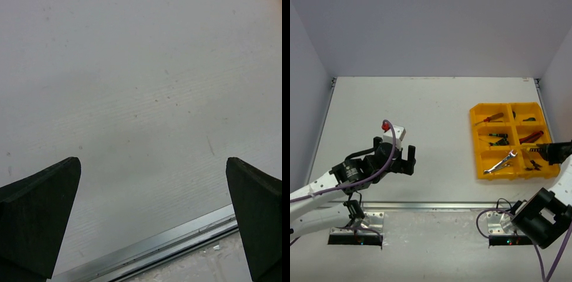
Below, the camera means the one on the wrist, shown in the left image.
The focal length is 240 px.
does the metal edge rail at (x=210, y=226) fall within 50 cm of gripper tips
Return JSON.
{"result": true}
